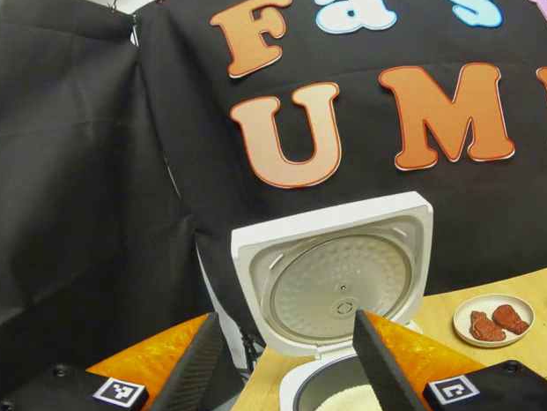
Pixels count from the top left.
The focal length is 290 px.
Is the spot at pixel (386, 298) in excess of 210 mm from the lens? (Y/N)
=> Y
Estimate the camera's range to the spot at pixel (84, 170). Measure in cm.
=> 60.7 cm
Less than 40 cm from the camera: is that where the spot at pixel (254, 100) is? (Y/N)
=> N
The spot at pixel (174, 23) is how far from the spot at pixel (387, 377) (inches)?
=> 48.3 in
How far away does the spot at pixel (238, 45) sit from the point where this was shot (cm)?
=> 77.1 cm
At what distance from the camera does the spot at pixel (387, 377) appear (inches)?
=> 3.2 in
